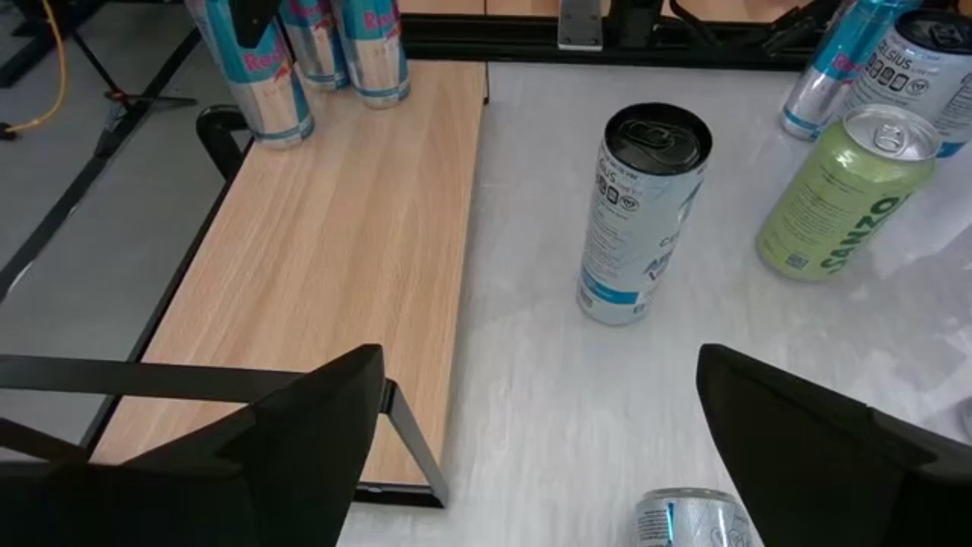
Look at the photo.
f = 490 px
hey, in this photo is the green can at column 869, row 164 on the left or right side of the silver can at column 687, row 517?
Right.
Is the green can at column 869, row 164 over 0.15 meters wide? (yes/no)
No.
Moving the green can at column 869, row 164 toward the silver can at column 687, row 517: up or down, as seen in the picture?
Down.
